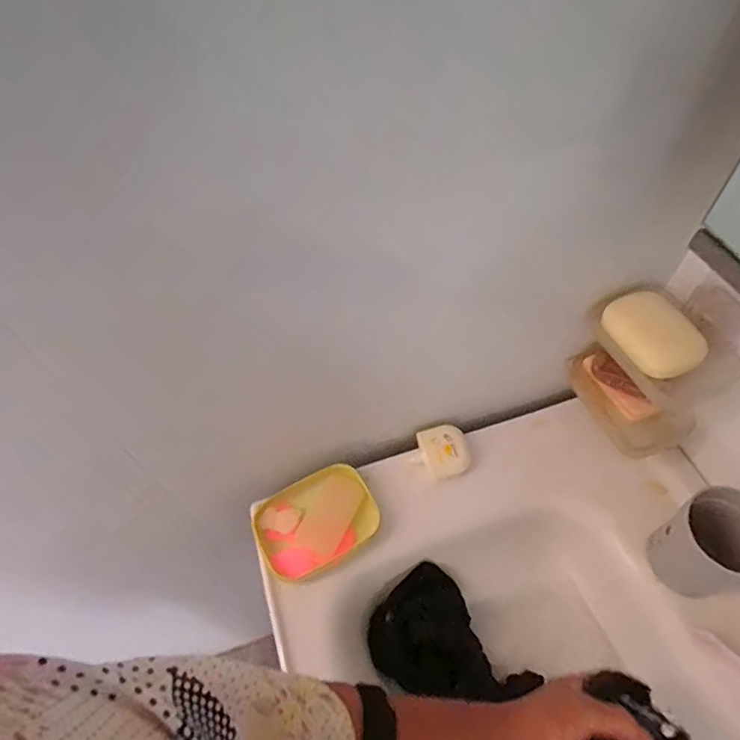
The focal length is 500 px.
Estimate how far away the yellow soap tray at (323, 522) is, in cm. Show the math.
Endpoints: (260, 554), (372, 495)
Physical span ~ 14.2 cm
Span in the image = sqrt((372 - 260)**2 + (554 - 495)**2) = 127 px
Distance = focal length * physical span / span in the image = 500 * 14.2 / 127 = 55.9 cm
